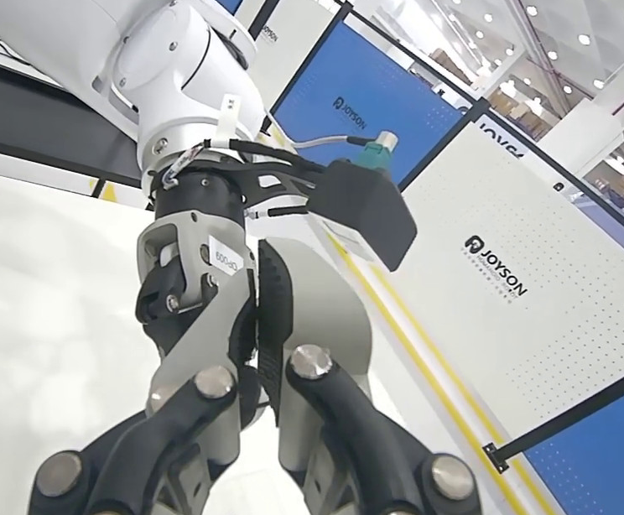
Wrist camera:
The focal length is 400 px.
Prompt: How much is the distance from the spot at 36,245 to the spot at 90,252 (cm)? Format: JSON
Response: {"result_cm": 5.5}

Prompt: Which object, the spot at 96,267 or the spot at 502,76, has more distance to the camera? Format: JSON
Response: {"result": "spot at 502,76"}

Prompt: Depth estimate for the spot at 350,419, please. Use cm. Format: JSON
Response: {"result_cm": 7.7}

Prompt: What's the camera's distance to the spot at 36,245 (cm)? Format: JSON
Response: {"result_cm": 39.2}

